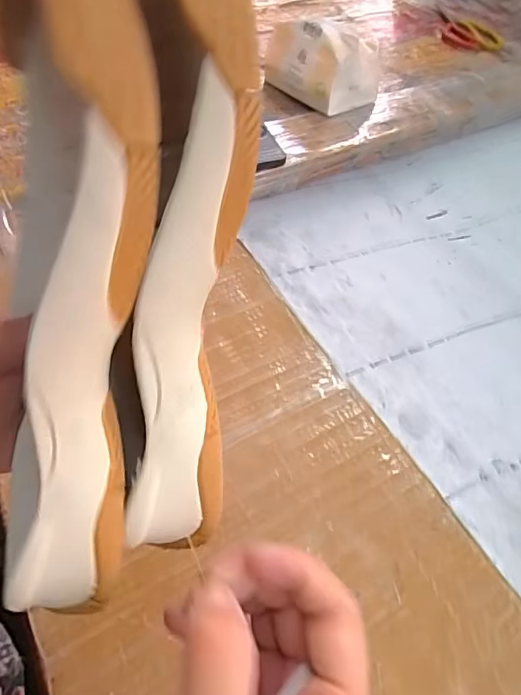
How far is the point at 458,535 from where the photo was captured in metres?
0.354

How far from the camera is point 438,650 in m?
0.317

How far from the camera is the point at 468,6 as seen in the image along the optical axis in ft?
2.987

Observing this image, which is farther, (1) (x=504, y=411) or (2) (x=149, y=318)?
(1) (x=504, y=411)

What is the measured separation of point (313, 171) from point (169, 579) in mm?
466

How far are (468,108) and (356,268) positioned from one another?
0.335 metres

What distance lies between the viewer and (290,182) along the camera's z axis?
0.590m

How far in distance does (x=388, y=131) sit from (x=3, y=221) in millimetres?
471

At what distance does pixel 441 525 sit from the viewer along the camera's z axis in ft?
1.170

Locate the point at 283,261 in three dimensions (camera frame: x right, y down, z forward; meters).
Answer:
(0.026, -0.096, 0.534)

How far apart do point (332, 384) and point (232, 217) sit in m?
0.288

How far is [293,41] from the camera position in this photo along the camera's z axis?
0.618 meters

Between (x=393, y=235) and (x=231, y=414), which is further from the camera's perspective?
(x=393, y=235)

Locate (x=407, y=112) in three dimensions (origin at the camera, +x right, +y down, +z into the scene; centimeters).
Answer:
(20.2, -32.5, 64.4)

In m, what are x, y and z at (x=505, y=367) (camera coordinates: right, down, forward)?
(0.230, 0.015, 0.475)

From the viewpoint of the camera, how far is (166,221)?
13.1cm

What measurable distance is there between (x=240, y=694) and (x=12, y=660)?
0.171 metres

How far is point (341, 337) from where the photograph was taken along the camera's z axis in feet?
1.569

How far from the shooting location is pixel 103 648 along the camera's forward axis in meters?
0.307

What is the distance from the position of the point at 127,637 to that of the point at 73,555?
0.170 meters

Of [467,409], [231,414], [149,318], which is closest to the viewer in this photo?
[149,318]

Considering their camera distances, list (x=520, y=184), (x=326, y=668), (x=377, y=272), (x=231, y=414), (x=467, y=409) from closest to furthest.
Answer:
1. (x=326, y=668)
2. (x=231, y=414)
3. (x=467, y=409)
4. (x=377, y=272)
5. (x=520, y=184)

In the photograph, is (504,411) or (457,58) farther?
(457,58)
